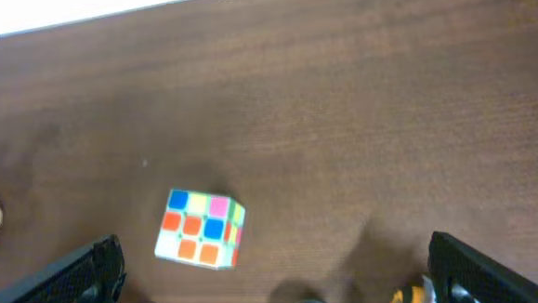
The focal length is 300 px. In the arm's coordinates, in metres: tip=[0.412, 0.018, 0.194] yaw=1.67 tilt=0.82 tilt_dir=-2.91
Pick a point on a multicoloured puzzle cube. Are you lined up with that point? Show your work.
Multicoloured puzzle cube: at (203, 218)
Spot straight below the gripper: (300, 258)
Gap right in the image ≈ -0.077 m
Gap up in the image ≈ 0.031 m
Image right, in the arm's axes = (cos(yaw), sin(yaw)) = (cos(1.67), sin(1.67)) = (-0.099, 0.995)
Image up, in the arm's axes = (-sin(yaw), cos(yaw)) = (-0.995, -0.099)
Move = gap right × image right + gap up × image up = -0.077 × (-0.099, 0.995) + 0.031 × (-0.995, -0.099) = (-0.023, -0.080) m
New position = tip + move = (0.412, 0.018) + (-0.023, -0.080) = (0.389, -0.062) m
Distance to move = √((-0.023)² + (-0.080)²) = 0.083 m
Lined up (within 0.02 m)? 0.083 ≥ 0.02, so no
